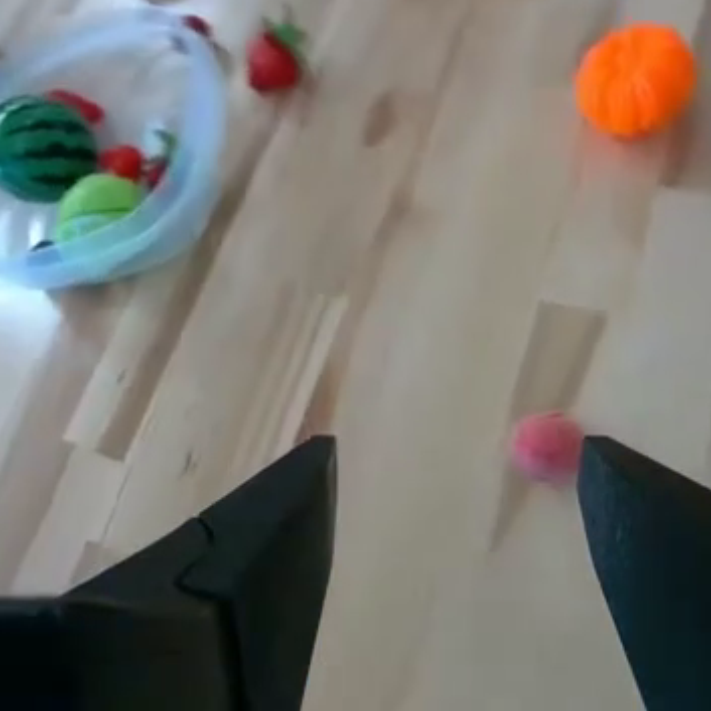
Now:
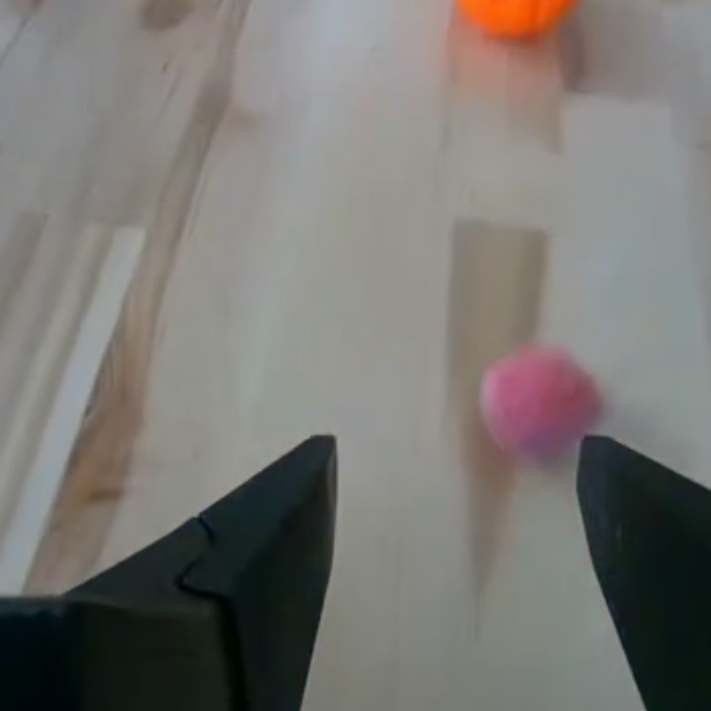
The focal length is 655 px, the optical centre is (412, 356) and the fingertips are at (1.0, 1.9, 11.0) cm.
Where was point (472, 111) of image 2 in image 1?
[582, 207]
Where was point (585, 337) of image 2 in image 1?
[611, 400]
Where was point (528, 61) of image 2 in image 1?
[638, 157]
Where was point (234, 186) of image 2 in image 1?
[403, 270]
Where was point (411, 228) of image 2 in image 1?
[509, 307]
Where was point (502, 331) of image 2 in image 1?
[552, 389]
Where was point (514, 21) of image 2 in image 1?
[621, 124]
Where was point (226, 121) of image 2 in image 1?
[405, 220]
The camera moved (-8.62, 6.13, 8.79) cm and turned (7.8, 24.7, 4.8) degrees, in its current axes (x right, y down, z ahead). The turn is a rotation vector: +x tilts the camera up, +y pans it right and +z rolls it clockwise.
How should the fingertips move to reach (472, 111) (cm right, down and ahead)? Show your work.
Match in image 1: (582, 207)
Lens distortion: small
Corrected for the turn = (582, 207) rotated by (-7.8, -24.7, -4.8) degrees = (285, 300)
Parallax in y = 300 - 111 = 189 px
Pixels from centre = 300 - 356 = -56 px
Depth = (focal length * move down - pixels from centre * move ahead) / parallax = (655 * 6.13 - (-56) * 8.79) / 189 = (4015.15 - (-492.24)) / 189 = 4507.39 / 189 = 23.8 cm
Right of the camera = (x - centre x) * depth / focal length = (472 - 412) * 23.8 / 655 = 2.2 cm
Down from the camera = (y - centre y) * depth / focal length = (111 - 356) * 23.8 / 655 = -8.9 cm
Offset = (right, down, depth) - fingertips = (2.2, -8.9, 23.8) - (1.0, 1.9, 11.0) = (1.2, -10.8, 12.8) cm
Between the fingers? no
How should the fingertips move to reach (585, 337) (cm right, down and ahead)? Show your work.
Match in image 1: (611, 400)
Lens distortion: small
Corrected for the turn = (611, 400) rotated by (-7.8, -24.7, -4.8) degrees = (330, 484)
Parallax in x = 330 - 585 = -255 px
Pixels from centre = 330 - 412 = -82 px
Depth = (focal length * move right - pixels from centre * move ahead) / parallax = (655 * (-8.62) - (-82) * 8.79) / (-255) = (-5646.1 - (-720.78)) / (-255) = -4925.32 / (-255) = 19.3 cm
Right of the camera = (x - centre x) * depth / focal length = (585 - 412) * 19.3 / 655 = 5.1 cm
Down from the camera = (y - centre y) * depth / focal length = (337 - 356) * 19.3 / 655 = -0.6 cm
Offset = (right, down, depth) - fingertips = (5.1, -0.6, 19.3) - (1.0, 1.9, 11.0) = (4.1, -2.5, 8.3) cm
Between the fingers? no
